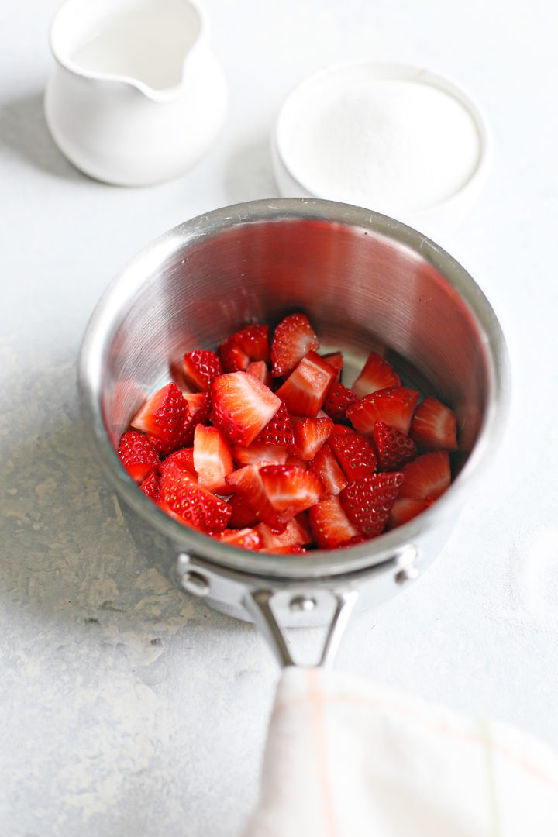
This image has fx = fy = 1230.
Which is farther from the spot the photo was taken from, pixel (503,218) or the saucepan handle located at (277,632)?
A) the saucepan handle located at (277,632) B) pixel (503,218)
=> B
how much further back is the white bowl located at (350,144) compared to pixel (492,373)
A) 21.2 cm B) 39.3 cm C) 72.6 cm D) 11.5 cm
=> D
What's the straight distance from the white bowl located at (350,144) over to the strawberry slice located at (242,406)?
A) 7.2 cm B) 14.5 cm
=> B
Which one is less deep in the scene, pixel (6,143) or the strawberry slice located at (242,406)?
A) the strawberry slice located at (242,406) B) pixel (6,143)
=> A
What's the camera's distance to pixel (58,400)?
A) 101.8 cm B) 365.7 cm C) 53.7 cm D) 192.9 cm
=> C
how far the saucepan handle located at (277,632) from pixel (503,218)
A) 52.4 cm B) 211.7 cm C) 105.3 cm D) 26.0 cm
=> D
